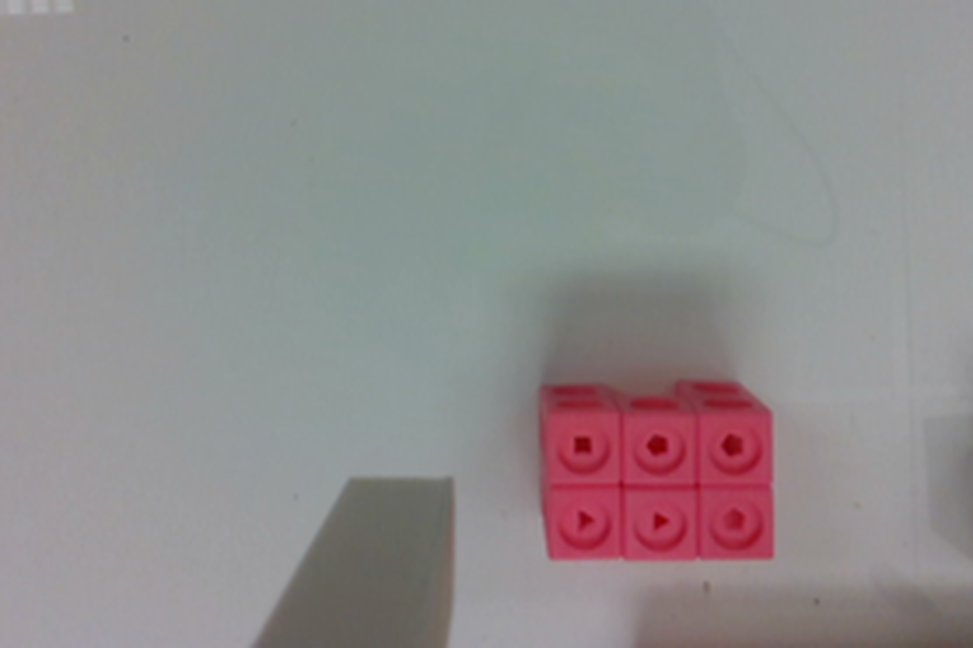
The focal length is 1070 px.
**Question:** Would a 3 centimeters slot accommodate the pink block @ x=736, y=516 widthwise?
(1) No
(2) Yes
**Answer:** 2

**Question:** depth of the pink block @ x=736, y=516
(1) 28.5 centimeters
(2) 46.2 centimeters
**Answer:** 1

